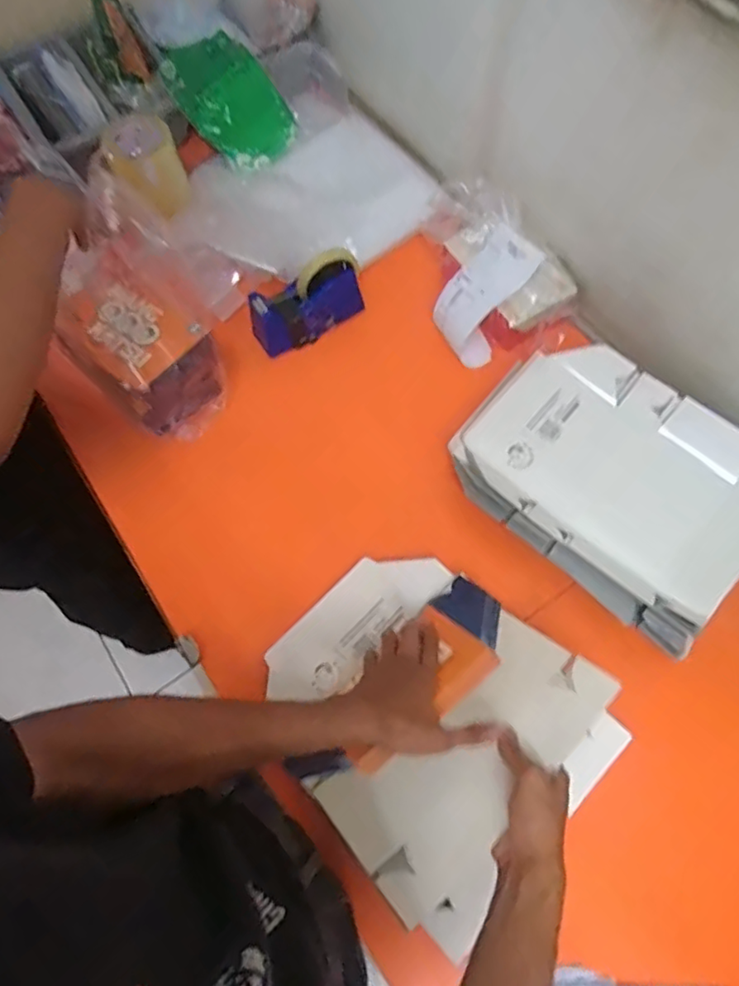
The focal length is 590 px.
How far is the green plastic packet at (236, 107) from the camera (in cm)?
93.1
